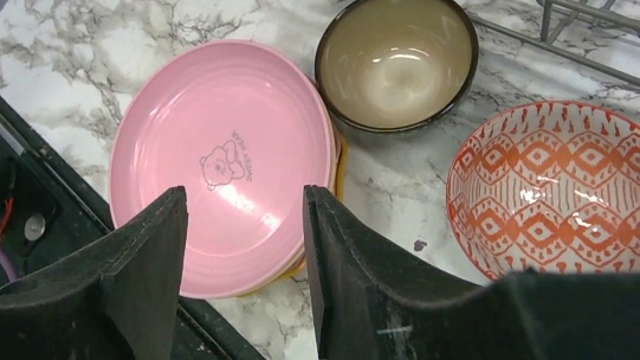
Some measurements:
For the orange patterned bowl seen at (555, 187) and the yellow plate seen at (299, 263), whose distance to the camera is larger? the yellow plate
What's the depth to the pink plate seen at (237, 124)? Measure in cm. about 38 cm
